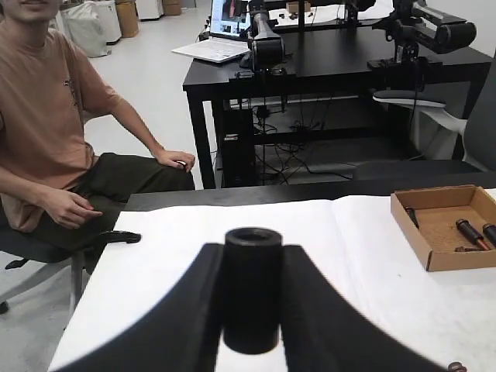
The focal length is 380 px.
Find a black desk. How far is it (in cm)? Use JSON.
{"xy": [325, 70], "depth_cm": 147.2}
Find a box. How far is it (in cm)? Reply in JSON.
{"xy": [434, 256], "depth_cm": 55.4}
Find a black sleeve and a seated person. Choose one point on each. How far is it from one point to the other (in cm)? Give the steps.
Black sleeve: at (251, 288), depth ≈ 10.6 cm
Seated person: at (55, 131), depth ≈ 120.4 cm
Difference in the image plane ≈ 62.3 cm
Depth difference = 120.4 - 10.6 = 109.8 cm
Distance = √(difference in the image plane² + depth difference²) = √(62.3² + 109.8²) = 126.2 cm
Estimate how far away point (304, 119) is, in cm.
272.5
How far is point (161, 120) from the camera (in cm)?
299.1
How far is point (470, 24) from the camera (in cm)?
113.3
